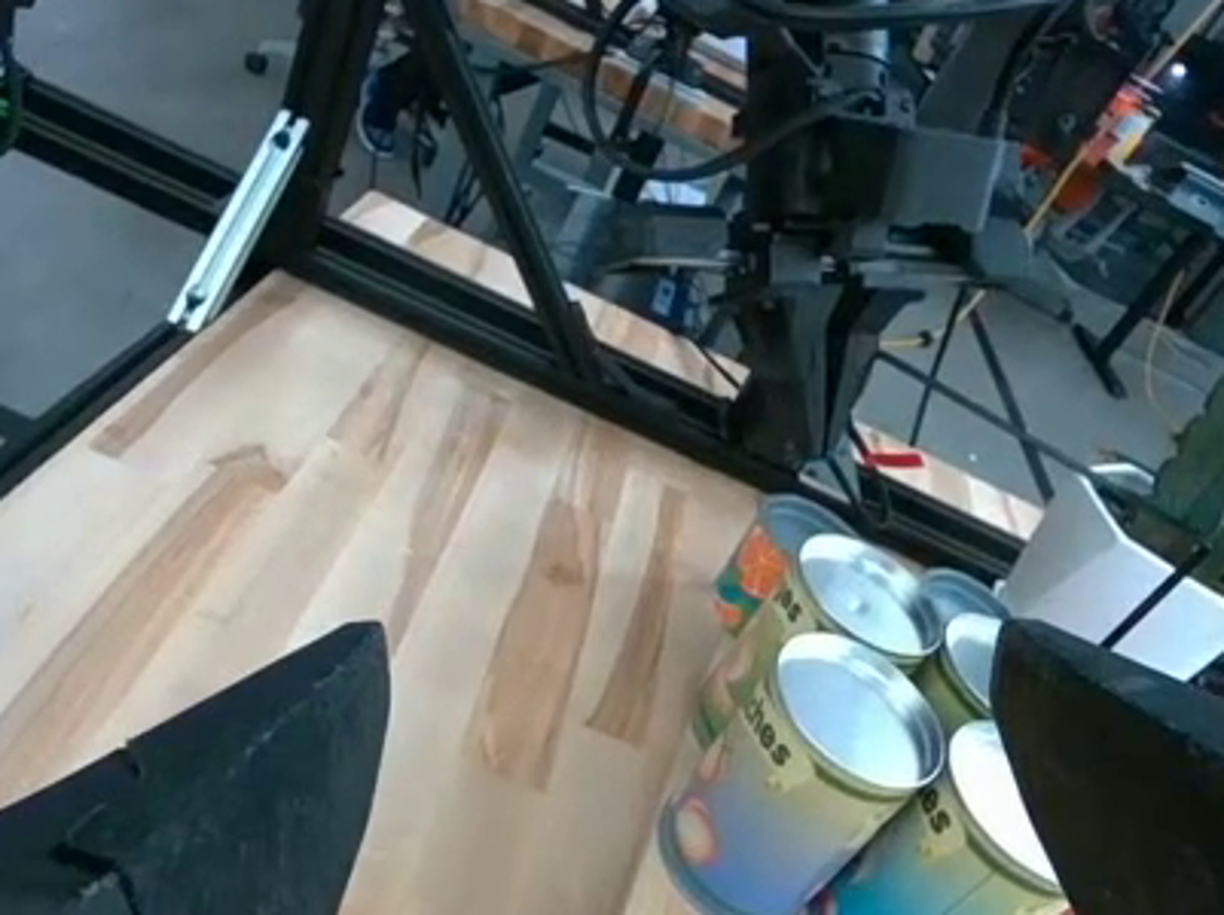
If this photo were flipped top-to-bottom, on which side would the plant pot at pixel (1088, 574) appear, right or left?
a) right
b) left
a) right
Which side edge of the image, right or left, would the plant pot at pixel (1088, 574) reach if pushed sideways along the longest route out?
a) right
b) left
b) left
